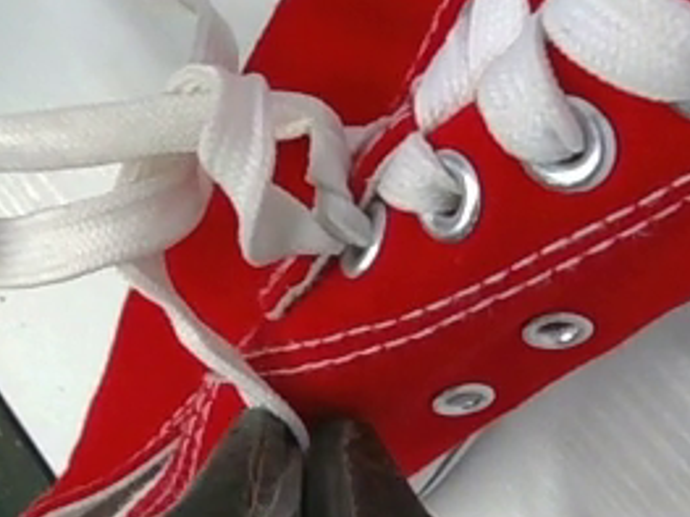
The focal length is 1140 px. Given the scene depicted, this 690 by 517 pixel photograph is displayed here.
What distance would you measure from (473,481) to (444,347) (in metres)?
0.084

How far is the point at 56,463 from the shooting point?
340 mm

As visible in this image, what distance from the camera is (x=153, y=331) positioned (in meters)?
0.203

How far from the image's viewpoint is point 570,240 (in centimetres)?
12.1

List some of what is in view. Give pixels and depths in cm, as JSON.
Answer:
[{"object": "knot", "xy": [240, 140], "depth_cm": 13.4}]

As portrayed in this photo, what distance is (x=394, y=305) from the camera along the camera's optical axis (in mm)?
132

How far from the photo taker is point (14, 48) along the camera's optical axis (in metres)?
0.297

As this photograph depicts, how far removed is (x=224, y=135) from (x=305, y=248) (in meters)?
0.017

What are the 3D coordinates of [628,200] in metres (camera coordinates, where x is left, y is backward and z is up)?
(-0.029, -0.117, 0.006)

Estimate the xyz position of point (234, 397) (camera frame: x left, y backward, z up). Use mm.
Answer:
(15, -158, -20)

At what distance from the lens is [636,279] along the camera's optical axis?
124 millimetres

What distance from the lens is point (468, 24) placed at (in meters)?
0.132

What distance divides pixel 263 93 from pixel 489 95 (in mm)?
31

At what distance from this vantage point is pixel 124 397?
0.206 meters

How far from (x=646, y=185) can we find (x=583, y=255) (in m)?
0.011
